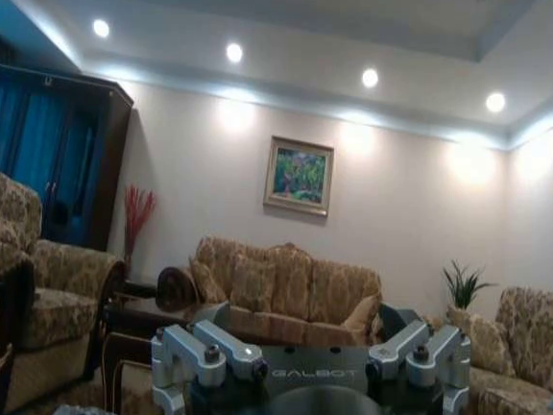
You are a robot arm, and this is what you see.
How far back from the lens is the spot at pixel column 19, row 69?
Around 3632mm
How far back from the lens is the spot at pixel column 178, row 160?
Around 3945mm
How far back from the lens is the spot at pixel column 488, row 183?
Around 3790mm
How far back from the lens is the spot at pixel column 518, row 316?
Around 2255mm
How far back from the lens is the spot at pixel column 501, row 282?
Around 3544mm
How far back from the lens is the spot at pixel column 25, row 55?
Around 4123mm
